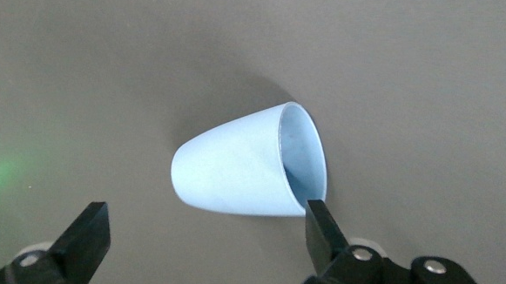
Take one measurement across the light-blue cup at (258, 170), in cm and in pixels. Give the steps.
Physical size ≈ 12.4 cm
Opposite edges: (179, 197), (322, 150)
Size in pixels = √((322 - 179)² + (197 - 150)²) = 151 px
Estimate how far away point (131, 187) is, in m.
0.357
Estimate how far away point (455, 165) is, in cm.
22.7
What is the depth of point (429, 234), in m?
0.241
